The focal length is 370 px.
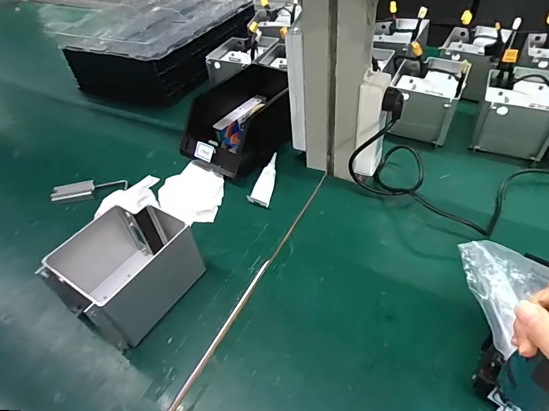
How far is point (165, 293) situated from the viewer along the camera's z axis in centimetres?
49.4

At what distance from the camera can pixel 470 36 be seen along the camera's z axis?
86.1 centimetres

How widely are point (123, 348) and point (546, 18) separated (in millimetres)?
1039

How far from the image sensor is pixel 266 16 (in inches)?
41.48

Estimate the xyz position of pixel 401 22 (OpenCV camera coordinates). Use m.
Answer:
(0.317, -0.457, 0.933)

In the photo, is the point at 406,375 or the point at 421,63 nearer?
the point at 406,375

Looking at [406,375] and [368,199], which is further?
[368,199]

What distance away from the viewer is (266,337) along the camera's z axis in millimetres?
489

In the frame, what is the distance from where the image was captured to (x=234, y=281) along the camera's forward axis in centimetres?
54.9

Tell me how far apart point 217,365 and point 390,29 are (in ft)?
2.82

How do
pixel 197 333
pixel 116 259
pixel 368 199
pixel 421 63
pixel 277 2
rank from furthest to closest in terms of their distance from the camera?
pixel 277 2 > pixel 421 63 > pixel 368 199 > pixel 116 259 > pixel 197 333

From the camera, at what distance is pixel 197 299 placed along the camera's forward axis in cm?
53.1

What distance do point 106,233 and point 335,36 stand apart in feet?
1.42

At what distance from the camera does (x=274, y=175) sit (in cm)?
70.0

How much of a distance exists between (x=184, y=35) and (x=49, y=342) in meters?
0.73

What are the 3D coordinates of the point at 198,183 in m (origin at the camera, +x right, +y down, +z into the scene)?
(-0.141, -0.041, 0.689)

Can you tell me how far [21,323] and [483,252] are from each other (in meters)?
0.61

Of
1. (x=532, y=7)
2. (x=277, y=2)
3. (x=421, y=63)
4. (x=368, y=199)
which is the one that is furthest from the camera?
(x=277, y=2)

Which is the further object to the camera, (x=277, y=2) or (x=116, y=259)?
(x=277, y=2)

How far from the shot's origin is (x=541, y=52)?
806mm

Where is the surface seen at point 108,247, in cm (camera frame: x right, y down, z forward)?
(-24.5, 6.2, 54.9)

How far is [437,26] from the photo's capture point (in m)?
0.93

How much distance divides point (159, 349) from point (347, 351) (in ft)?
0.80
